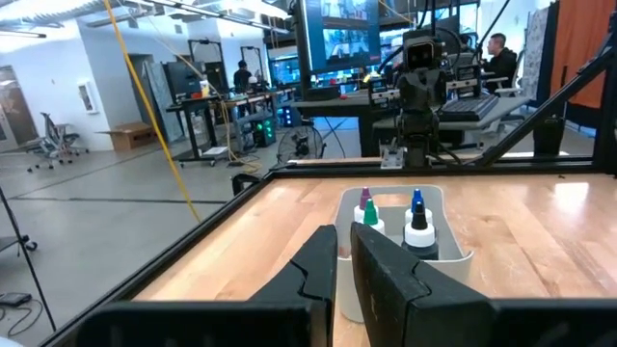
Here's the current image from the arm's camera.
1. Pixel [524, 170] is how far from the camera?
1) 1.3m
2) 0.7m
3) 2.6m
2
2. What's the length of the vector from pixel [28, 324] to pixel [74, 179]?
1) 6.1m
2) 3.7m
2
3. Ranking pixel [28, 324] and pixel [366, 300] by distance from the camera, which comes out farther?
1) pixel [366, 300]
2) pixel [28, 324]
2
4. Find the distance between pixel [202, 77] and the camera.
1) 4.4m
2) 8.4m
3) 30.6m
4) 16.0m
1
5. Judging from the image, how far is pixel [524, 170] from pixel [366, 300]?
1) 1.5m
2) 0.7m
2
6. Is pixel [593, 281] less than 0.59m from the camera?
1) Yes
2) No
1
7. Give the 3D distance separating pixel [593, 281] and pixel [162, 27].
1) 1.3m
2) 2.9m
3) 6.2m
3
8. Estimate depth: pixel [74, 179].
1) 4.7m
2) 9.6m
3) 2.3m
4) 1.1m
1
